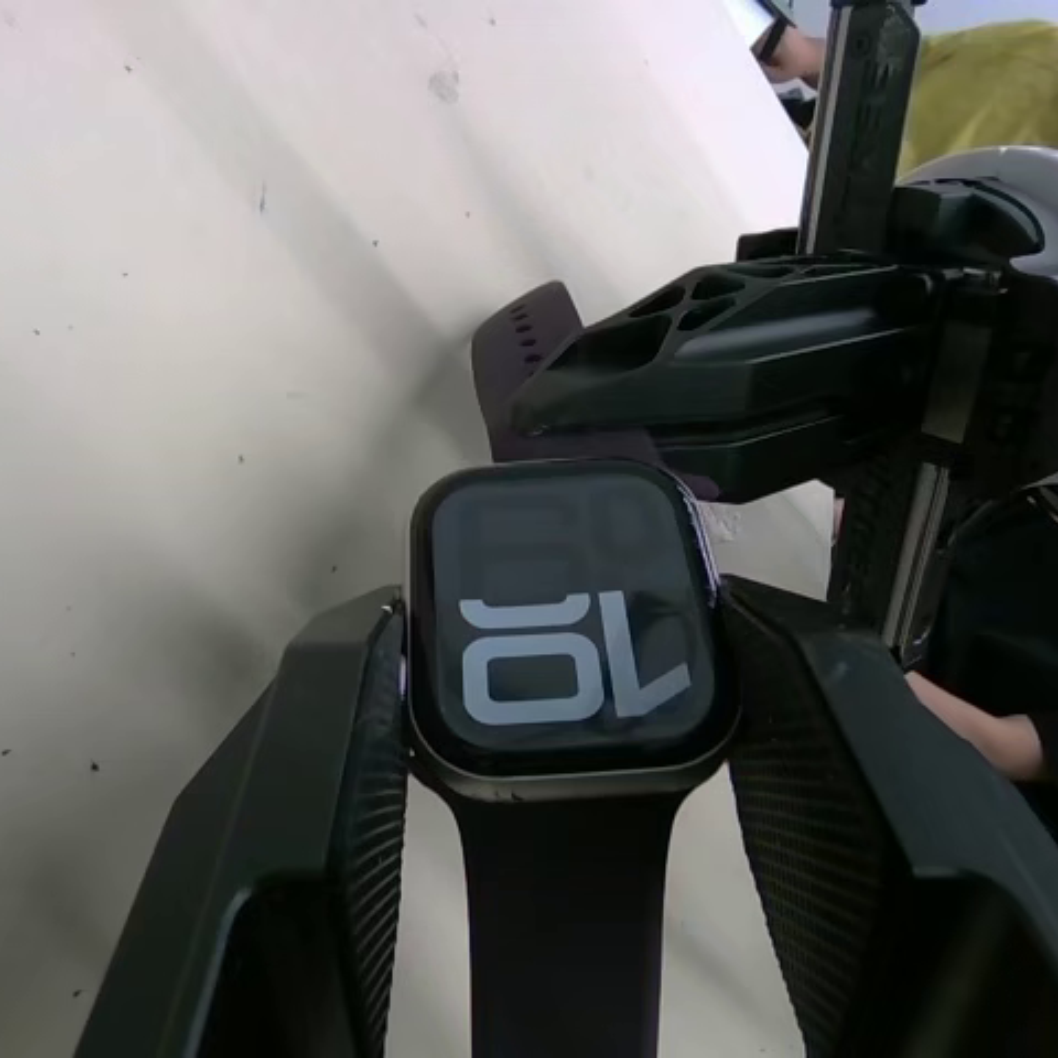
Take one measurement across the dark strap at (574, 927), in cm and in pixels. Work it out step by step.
Actual span ≈ 2.1 cm
Edge pixels: (470, 927), (660, 927)
Span in the image = 660 − 470 = 190 px
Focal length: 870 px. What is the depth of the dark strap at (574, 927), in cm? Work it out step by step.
Depth = focal length × actual span / span in the image = 870 × 2.1 / 190 = 9.6 cm
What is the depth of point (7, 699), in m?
0.119
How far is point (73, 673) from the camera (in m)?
0.127
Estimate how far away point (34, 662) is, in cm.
12.3
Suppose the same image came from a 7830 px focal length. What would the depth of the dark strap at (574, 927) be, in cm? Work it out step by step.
Depth = focal length × actual span / span in the image = 7830 × 2.1 / 190 = 86.5 cm
